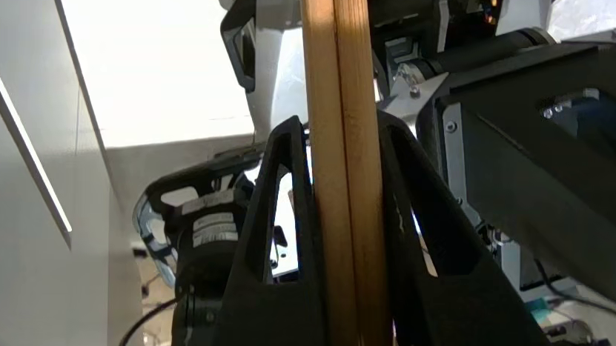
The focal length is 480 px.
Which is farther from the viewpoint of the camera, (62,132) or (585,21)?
(585,21)

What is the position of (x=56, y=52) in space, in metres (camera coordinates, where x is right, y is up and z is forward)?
(-0.389, 0.187, 0.727)

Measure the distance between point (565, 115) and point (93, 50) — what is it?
831mm

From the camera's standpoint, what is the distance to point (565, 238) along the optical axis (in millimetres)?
342

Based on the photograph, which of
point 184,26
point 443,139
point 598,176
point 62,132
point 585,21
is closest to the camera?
point 598,176

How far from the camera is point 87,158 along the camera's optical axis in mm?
875

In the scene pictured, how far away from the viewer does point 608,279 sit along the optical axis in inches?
11.86

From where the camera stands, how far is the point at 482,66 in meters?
0.495

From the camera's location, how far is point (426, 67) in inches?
21.23

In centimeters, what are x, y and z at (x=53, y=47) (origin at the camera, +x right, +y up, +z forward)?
(-37.9, 18.6, 69.7)

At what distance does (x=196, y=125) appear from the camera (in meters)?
1.147

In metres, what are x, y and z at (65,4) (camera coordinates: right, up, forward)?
(-0.430, 0.298, 0.830)

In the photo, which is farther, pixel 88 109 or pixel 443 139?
pixel 88 109

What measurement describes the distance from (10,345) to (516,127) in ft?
1.550

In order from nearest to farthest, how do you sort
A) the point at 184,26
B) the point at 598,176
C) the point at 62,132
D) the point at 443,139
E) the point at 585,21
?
the point at 598,176 → the point at 443,139 → the point at 62,132 → the point at 184,26 → the point at 585,21

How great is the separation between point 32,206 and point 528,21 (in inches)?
30.73

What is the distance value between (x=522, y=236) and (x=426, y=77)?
0.207 m

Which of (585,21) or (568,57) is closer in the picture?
(568,57)

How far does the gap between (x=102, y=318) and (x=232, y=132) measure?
53.8 cm

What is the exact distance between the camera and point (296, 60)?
0.740 meters

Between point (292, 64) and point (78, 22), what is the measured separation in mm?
424

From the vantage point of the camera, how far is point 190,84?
3.419 ft

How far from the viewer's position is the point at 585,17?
121.1 cm
